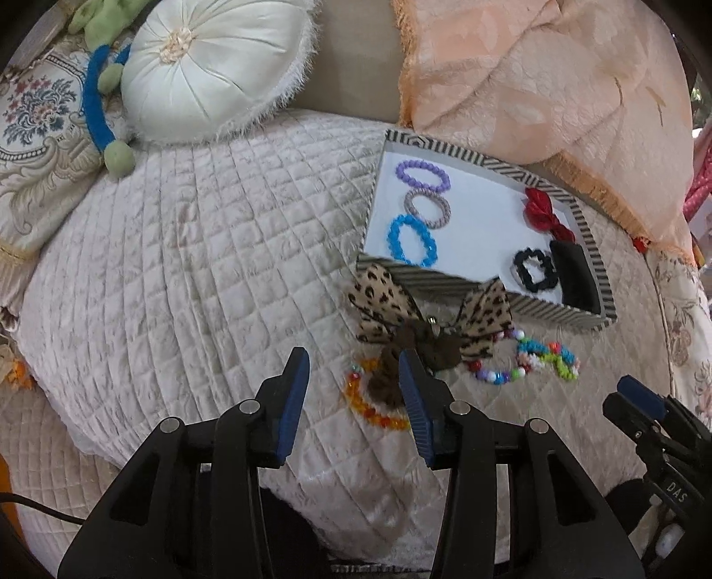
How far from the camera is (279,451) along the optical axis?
2.60 inches

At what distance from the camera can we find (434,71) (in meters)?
0.300

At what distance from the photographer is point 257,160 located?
1.086ft

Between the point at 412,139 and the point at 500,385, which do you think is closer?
the point at 500,385

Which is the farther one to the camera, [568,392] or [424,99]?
[424,99]

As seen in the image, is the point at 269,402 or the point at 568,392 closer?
the point at 269,402

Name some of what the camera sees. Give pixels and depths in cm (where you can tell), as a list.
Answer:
- leopard bow [388, 298]: 20.7 cm
- striped-rim tray [465, 286]: 22.2 cm
- orange bead bracelet [370, 411]

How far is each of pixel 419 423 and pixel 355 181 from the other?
30.1cm

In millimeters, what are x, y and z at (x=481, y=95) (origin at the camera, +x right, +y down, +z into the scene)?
(214, -326, 333)

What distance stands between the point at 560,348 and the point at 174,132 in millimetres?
593

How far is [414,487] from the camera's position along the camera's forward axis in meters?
0.165

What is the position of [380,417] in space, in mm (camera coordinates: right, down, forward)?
(20, 90, 184)

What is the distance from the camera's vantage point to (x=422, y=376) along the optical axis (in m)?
0.096

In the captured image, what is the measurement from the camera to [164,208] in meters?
0.276

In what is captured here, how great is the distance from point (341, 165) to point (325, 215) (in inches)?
3.90

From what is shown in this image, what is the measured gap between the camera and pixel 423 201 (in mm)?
306

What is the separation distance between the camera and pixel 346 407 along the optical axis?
18.9cm

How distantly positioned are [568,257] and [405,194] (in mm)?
224
